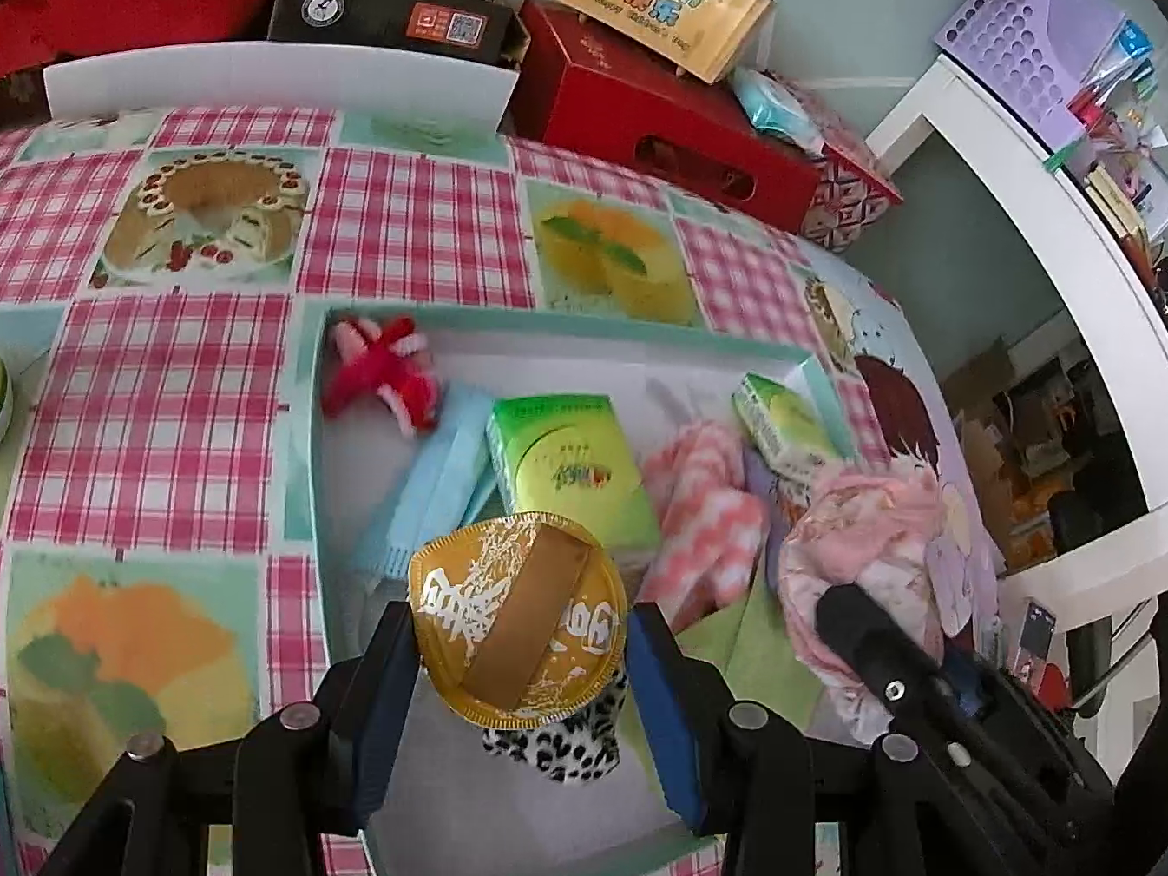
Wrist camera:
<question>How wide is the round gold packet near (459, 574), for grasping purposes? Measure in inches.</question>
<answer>1.9 inches</answer>
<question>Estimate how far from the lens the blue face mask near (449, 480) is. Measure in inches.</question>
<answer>7.4 inches</answer>
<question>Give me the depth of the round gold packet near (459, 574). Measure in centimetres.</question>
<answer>11.4 centimetres</answer>
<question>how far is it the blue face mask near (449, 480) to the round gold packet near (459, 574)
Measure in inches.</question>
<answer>3.1 inches</answer>
